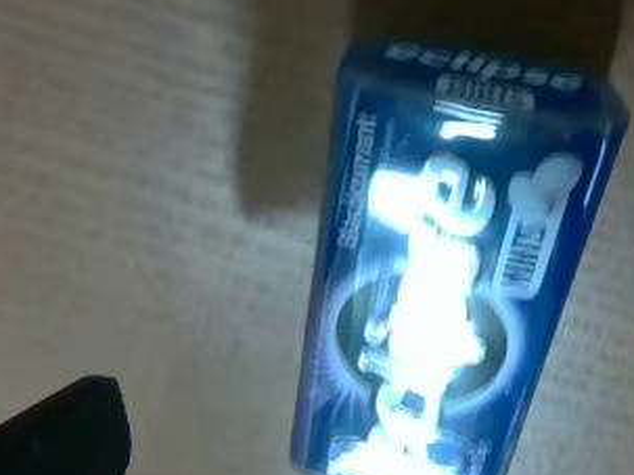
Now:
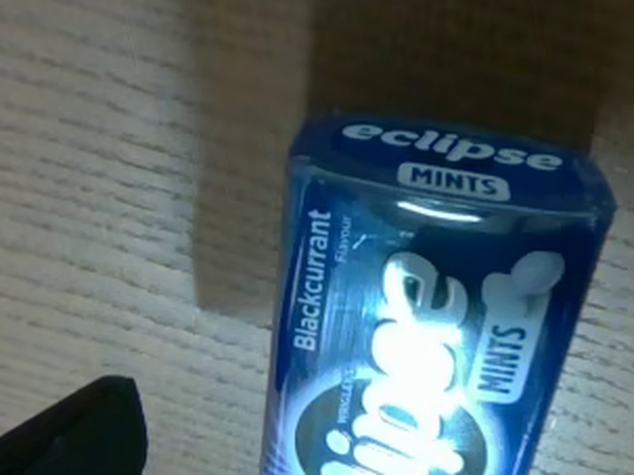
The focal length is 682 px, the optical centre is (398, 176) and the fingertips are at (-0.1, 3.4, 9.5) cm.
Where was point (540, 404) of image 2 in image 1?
[557, 300]
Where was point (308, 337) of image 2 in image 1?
[351, 236]
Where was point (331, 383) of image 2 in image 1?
[370, 278]
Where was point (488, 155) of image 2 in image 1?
[515, 76]
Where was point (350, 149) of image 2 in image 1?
[391, 66]
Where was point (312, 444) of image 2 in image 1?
[351, 335]
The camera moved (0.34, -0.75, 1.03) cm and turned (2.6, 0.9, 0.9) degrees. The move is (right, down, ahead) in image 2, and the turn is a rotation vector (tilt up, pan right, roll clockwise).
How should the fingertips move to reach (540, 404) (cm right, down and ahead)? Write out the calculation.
Same point in image 1: (557, 300)
Lens distortion: small
Without the rotation = (557, 300) rotated by (-2.6, -0.9, -0.9) degrees = (549, 329)
Disparity in y = 329 - 404 = -75 px
Pixels from centre = 329 - 176 = 153 px
Depth = (focal length * move down - pixels from centre * move ahead) / disparity = (682 * (-0.75) - 153 * 1.03) / (-75) = (-511.5 - 157.59) / (-75) = -669.09 / (-75) = 8.9 cm
Right of the camera = (x - centre x) * depth / focal length = (540 - 398) * 8.9 / 682 = 1.9 cm
Down from the camera = (y - centre y) * depth / focal length = (404 - 176) * 8.9 / 682 = 3.0 cm
Offset = (right, down, depth) - fingertips = (1.9, 3.0, 8.9) - (-0.1, 3.4, 9.5) = (2.0, -0.4, -0.6) cm
Between the fingers? yes
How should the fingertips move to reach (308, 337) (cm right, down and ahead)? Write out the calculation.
Same point in image 1: (351, 236)
Lens distortion: small
Without the rotation = (351, 236) rotated by (-2.6, -0.9, -0.9) degrees = (341, 268)
Disparity in y = 268 - 337 = -69 px
Pixels from centre = 268 - 176 = 92 px
Depth = (focal length * move down - pixels from centre * move ahead) / disparity = (682 * (-0.75) - 92 * 1.03) / (-69) = (-511.5 - 94.76) / (-69) = -606.26 / (-69) = 8.8 cm
Right of the camera = (x - centre x) * depth / focal length = (308 - 398) * 8.8 / 682 = -1.2 cm
Down from the camera = (y - centre y) * depth / focal length = (337 - 176) * 8.8 / 682 = 2.1 cm
Offset = (right, down, depth) - fingertips = (-1.2, 2.1, 8.8) - (-0.1, 3.4, 9.5) = (-1.1, -1.3, -0.7) cm
Between the fingers? maybe
